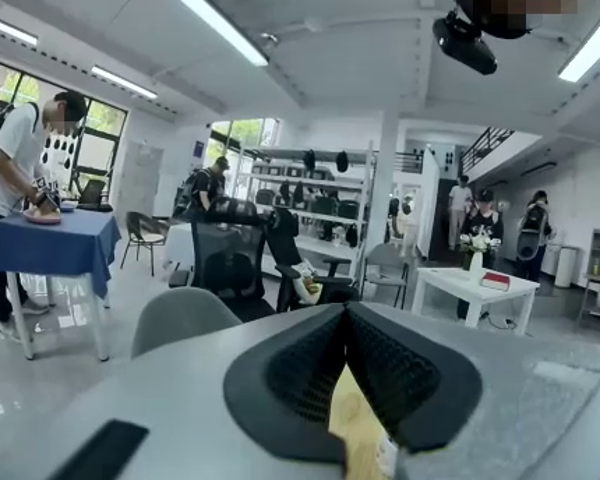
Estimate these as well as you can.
please estimate depth for the point at [257, 9]
About 1.30 metres.
Which is more close to camera, the point at [196, 302] or the point at [158, 102]?
The point at [196, 302].
In terms of depth, which comes first from the camera: the point at [445, 193] or the point at [463, 285]?
The point at [463, 285].
depth of the point at [462, 117]
About 1.98 metres.
I'd like the distance from the camera to the point at [159, 295].
About 0.61 metres.
Calculate the distance from the point at [257, 9] to the point at [463, 285].
About 2.90 metres.
How far is the point at [462, 117] away from the point at [158, 102]?
About 6.19 metres.
